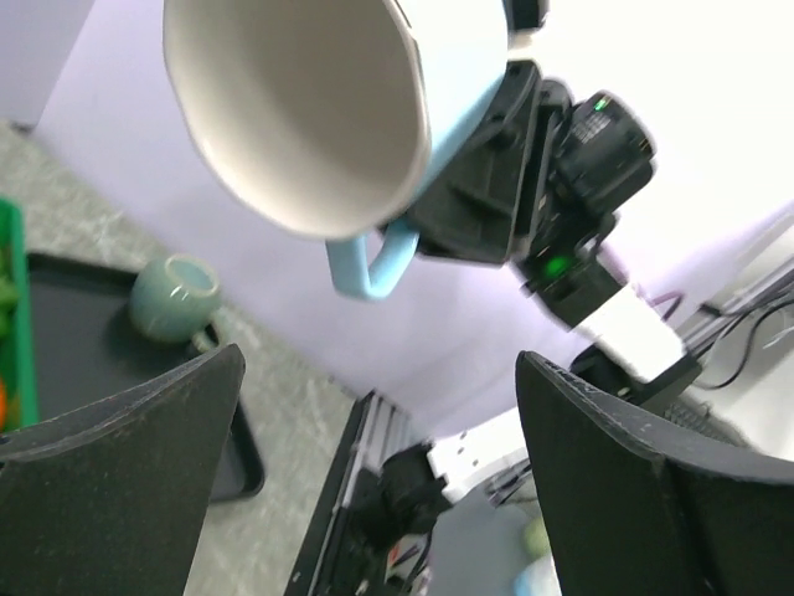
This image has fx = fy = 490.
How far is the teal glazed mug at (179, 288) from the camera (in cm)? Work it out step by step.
True size: about 11.8 cm
Edge pixels: (168, 343), (186, 255)
Size in the image = sqrt((186 - 168)^2 + (343 - 255)^2) = 90 px
Depth = focal length * true size / size in the image = 490 * 11.8 / 90 = 64.2 cm
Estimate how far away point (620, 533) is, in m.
0.078
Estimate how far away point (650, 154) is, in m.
0.298
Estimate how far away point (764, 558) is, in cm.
5.2
